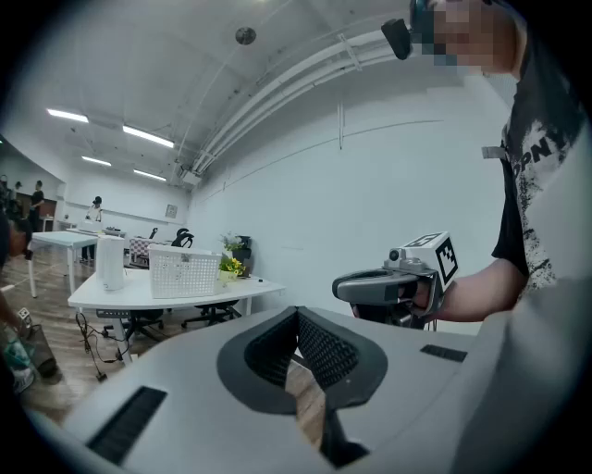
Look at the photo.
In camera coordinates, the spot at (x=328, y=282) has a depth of 1.046 m.
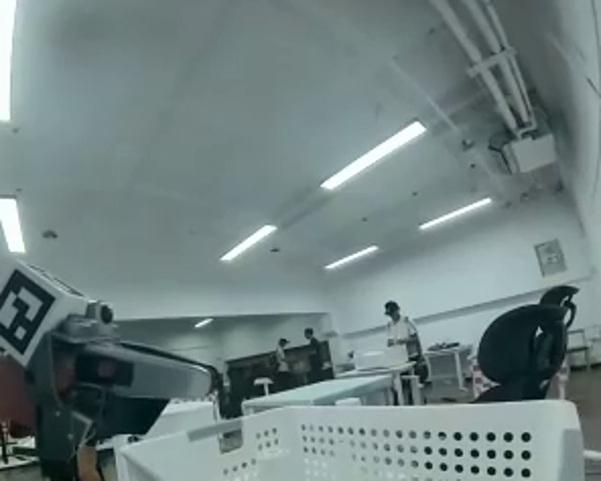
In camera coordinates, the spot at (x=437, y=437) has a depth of 0.263 m.
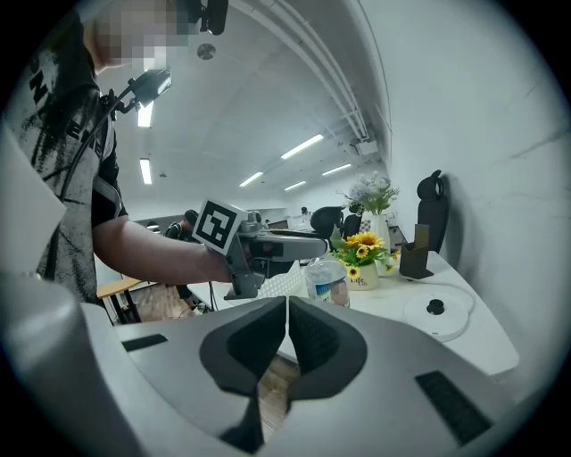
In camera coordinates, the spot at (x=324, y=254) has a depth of 0.201 m.
